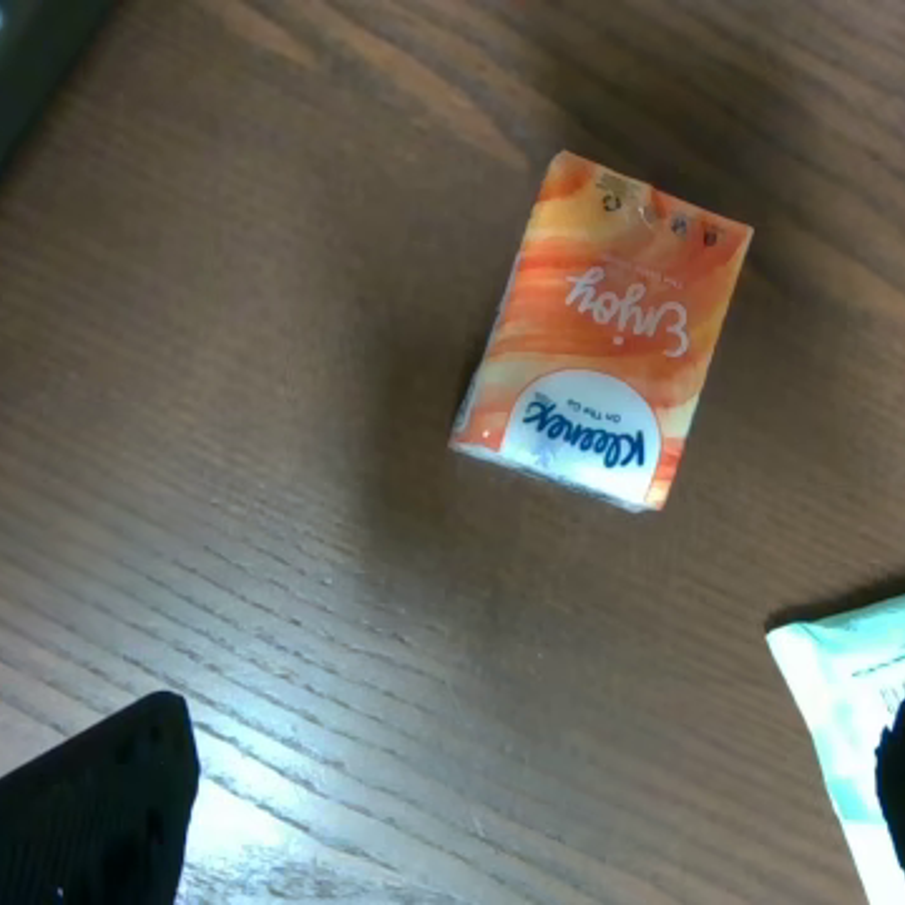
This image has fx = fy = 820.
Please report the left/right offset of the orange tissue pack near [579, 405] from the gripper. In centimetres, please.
1.2 cm right
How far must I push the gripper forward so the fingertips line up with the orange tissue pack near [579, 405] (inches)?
4.1 in
